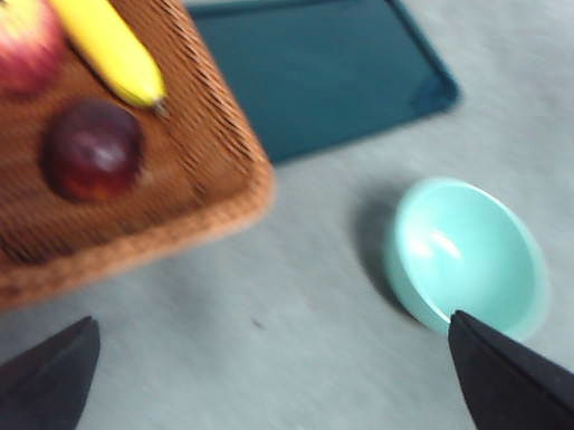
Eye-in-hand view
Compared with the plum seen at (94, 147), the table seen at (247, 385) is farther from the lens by 4.3 cm.
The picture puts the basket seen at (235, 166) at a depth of 33.7 cm.
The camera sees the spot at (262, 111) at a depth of 42.4 cm.
